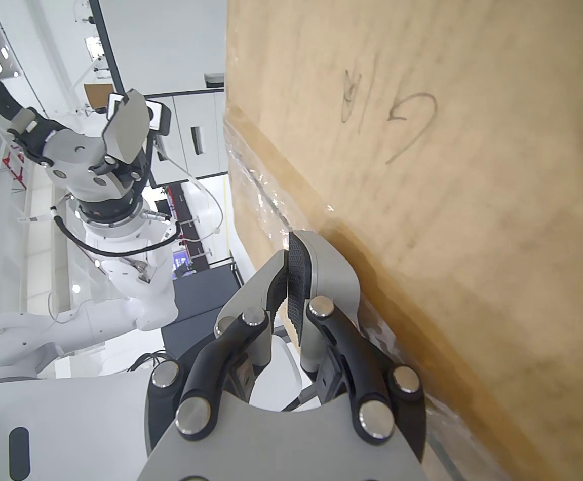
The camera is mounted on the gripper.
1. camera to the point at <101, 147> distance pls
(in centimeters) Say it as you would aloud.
Twenty-two centimetres
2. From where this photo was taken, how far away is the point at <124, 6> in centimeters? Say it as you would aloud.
Fifty centimetres
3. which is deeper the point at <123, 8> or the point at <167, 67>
The point at <167, 67>
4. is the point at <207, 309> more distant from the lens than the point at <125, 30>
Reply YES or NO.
YES
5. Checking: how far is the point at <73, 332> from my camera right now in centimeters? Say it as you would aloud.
Forty-eight centimetres
